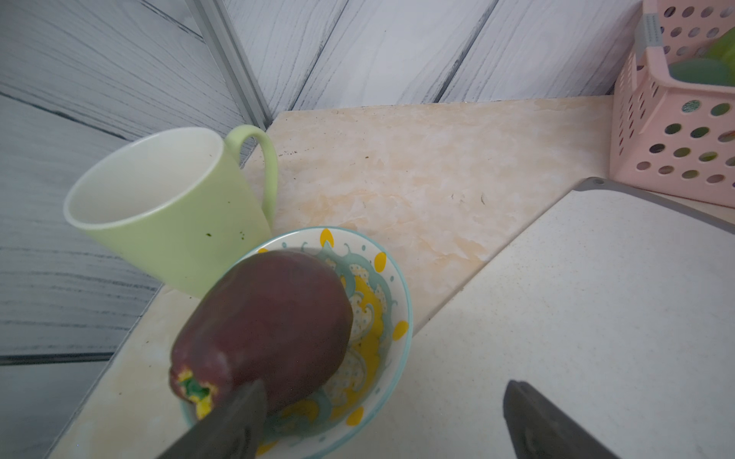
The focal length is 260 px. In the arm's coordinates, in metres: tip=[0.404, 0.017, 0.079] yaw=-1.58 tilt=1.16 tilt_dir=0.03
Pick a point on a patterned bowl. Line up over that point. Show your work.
Patterned bowl: at (312, 426)
Spot straight below the gripper: (376, 392)
Offset right in the picture ≈ -0.032 m
Offset up in the picture ≈ -0.009 m
Picture right, in the arm's axes = (cos(yaw), sin(yaw)) = (cos(-1.58), sin(-1.58)) = (-0.009, -1.000)
Picture up, in the arm's axes = (-sin(yaw), cos(yaw)) = (1.000, -0.009)
Move = offset right · picture right + offset up · picture up = -0.032 · (-0.009, -1.000) + (-0.009) · (1.000, -0.009) = (-0.009, 0.032) m
Target = tip + move = (0.404, 0.017) + (-0.009, 0.032) = (0.395, 0.049) m
Distance to move = √((-0.009)² + 0.032²) = 0.033 m
Already lined up (within 0.02 m)? 0.033 ≥ 0.02, so no
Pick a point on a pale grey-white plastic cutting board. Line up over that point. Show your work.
Pale grey-white plastic cutting board: at (595, 313)
Spot straight below the gripper: (376, 392)
Offset right in the picture ≈ 0.136 m
Offset up in the picture ≈ 0.047 m
Picture right, in the arm's axes = (cos(yaw), sin(yaw)) = (cos(-1.58), sin(-1.58)) = (-0.009, -1.000)
Picture up, in the arm's axes = (-sin(yaw), cos(yaw)) = (1.000, -0.009)
Move = offset right · picture right + offset up · picture up = 0.136 · (-0.009, -1.000) + 0.047 · (1.000, -0.009) = (0.046, -0.136) m
Target = tip + move = (0.404, 0.017) + (0.046, -0.136) = (0.450, -0.119) m
Distance to move = √(0.046² + (-0.136)²) = 0.144 m
Already lined up (within 0.02 m)? 0.144 ≥ 0.02, so no
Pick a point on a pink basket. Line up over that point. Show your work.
Pink basket: at (672, 142)
Spot straight below the gripper: (376, 392)
Offset right in the picture ≈ 0.225 m
Offset up in the picture ≈ 0.152 m
Picture right, in the arm's axes = (cos(yaw), sin(yaw)) = (cos(-1.58), sin(-1.58)) = (-0.009, -1.000)
Picture up, in the arm's axes = (-sin(yaw), cos(yaw)) = (1.000, -0.009)
Move = offset right · picture right + offset up · picture up = 0.225 · (-0.009, -1.000) + 0.152 · (1.000, -0.009) = (0.150, -0.226) m
Target = tip + move = (0.404, 0.017) + (0.150, -0.226) = (0.554, -0.209) m
Distance to move = √(0.150² + (-0.226)²) = 0.271 m
Already lined up (within 0.02 m)? 0.271 ≥ 0.02, so no
